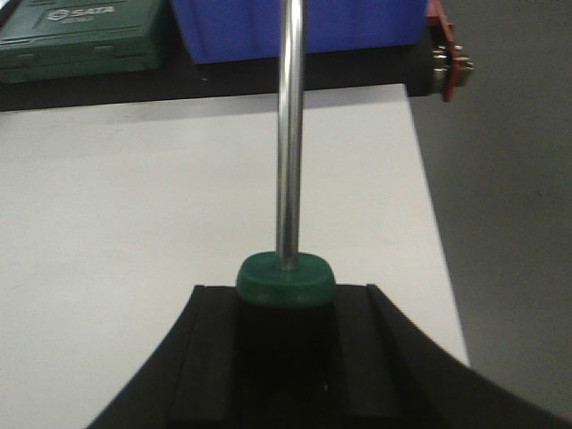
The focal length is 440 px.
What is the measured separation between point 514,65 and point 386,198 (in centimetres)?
176.9

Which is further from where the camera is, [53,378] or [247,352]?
[53,378]

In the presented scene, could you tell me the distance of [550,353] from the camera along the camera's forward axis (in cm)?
119.9

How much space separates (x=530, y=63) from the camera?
2.053m

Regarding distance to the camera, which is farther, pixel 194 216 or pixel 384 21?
pixel 384 21

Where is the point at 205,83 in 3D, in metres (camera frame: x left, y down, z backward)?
(0.159, -0.230, -0.877)

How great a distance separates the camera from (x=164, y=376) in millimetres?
78

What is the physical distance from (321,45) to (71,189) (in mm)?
518

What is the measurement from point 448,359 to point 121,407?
0.056 m

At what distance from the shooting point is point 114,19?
89.4cm

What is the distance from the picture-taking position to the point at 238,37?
839mm

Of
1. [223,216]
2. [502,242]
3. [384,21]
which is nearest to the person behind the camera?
[223,216]

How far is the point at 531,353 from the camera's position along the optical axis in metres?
1.203

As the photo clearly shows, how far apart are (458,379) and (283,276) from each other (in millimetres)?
46

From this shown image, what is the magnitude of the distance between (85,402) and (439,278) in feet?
1.455

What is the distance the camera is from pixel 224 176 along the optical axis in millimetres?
731

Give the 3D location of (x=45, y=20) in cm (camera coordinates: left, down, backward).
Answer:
(49.7, -37.2, -92.5)

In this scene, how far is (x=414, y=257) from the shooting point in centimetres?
58.7

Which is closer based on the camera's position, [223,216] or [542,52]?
[223,216]

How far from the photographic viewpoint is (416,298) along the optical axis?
0.548 m

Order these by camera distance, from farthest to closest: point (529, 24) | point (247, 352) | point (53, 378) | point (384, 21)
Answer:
point (529, 24) → point (384, 21) → point (53, 378) → point (247, 352)

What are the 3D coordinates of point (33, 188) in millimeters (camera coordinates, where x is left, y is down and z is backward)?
(427, -20, -759)

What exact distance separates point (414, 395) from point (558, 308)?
1.455m
